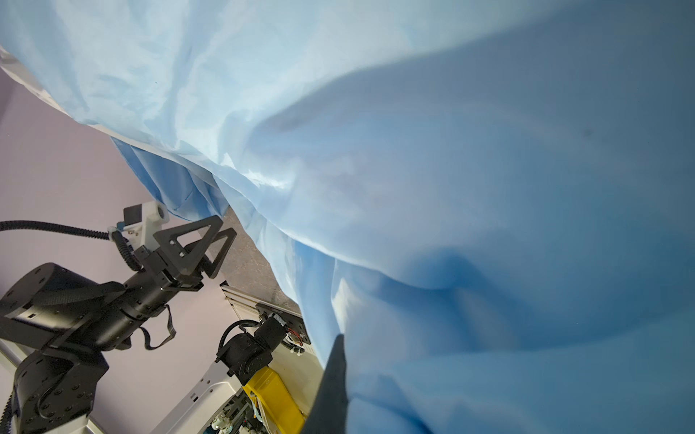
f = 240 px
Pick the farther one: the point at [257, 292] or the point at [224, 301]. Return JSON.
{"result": "point at [224, 301]"}
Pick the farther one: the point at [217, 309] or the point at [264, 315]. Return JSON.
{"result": "point at [217, 309]"}
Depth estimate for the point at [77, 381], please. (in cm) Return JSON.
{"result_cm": 29.4}
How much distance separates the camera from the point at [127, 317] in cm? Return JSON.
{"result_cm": 32.4}
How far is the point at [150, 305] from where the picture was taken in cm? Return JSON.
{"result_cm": 33.1}
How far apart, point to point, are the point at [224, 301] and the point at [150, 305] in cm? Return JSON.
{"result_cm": 52.8}
